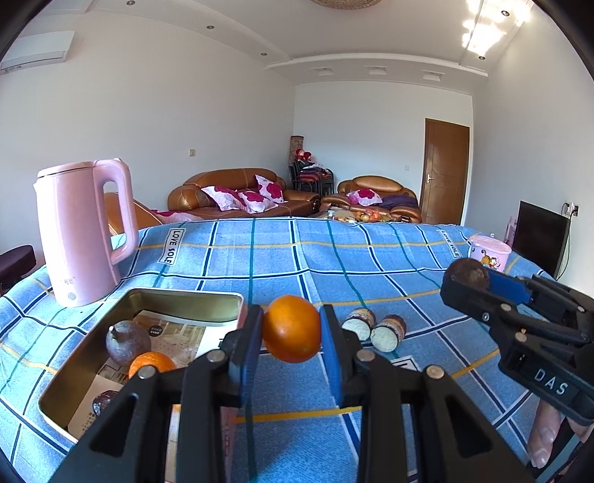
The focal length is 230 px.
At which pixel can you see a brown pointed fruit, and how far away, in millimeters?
(127, 343), 153 millimeters

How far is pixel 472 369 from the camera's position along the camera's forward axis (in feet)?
0.568

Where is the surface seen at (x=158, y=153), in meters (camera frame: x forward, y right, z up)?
(2.057, -1.477, 0.965)

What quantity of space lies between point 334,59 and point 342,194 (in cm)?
234.9

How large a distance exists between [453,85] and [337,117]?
242.7 cm

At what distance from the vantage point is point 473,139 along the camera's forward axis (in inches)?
121.20

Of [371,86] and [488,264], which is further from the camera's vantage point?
[371,86]

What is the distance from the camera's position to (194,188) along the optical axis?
2288mm

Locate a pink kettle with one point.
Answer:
[85, 232]

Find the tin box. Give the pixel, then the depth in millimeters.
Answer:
(191,297), 237 millimeters

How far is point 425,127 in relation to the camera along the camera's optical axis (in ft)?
11.276

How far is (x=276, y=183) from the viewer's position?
11.559 feet

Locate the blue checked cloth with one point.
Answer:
[282, 259]

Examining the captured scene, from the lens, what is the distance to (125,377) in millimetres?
149

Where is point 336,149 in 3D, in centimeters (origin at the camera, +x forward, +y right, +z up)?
(421.8, 76.9, 178.9)

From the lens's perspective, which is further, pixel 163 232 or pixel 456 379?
pixel 163 232

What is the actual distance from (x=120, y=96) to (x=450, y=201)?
16.699ft

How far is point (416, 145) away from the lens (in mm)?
3605

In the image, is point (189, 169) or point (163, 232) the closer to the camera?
point (163, 232)

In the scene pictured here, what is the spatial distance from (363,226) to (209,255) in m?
0.325

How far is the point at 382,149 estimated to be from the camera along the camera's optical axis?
3877 mm
